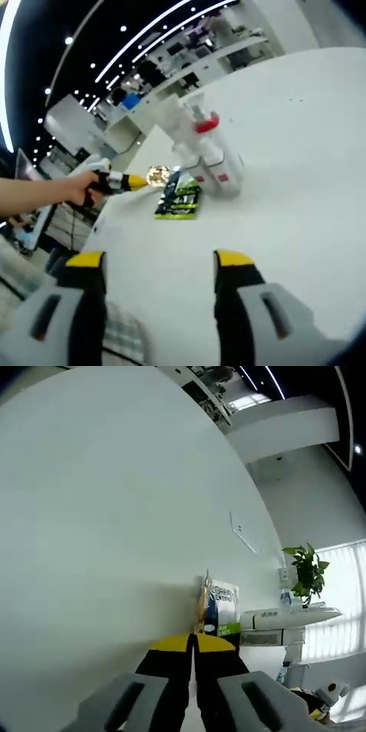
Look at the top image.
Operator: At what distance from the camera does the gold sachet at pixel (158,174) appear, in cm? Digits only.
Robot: 39.3
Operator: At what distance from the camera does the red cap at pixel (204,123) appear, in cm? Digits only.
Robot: 21.9
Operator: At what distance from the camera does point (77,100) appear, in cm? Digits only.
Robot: 358.0
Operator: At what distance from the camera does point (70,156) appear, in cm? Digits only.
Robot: 430.2
